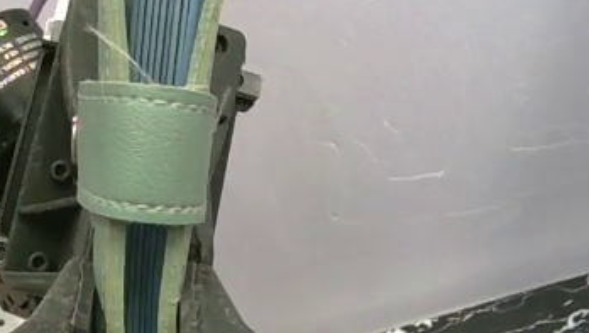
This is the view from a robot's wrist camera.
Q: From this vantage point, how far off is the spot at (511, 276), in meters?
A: It's roughly 0.866 meters from the lens.
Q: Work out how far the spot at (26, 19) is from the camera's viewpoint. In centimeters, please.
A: Its depth is about 31.5 centimeters.
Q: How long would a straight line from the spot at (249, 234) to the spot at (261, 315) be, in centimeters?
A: It's about 10.6 centimeters.
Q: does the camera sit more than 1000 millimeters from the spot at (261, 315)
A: no
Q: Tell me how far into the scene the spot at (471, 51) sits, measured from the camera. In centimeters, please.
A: 75.6 centimeters or so.
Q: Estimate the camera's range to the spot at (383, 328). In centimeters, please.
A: 82.4 centimeters.
